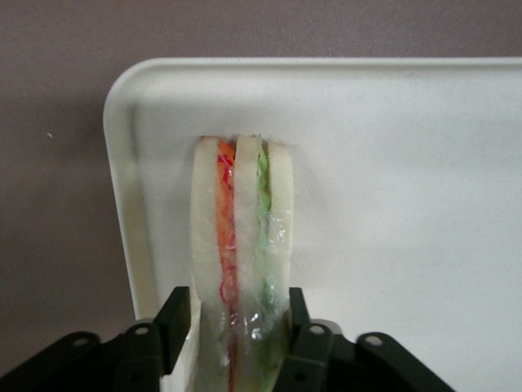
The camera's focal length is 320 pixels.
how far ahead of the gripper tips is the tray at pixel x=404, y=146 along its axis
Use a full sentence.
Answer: Projected onto the approach axis, the distance from the fingertips to the tray at pixel x=404, y=146 comes to 0.030 m.
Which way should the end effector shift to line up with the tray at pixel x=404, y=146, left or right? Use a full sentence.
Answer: Relative to the gripper, the tray at pixel x=404, y=146 is on the right.
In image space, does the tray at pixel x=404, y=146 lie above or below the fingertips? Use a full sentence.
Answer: The tray at pixel x=404, y=146 appears above the fingertips in the image.
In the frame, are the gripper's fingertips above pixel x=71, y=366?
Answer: Yes.
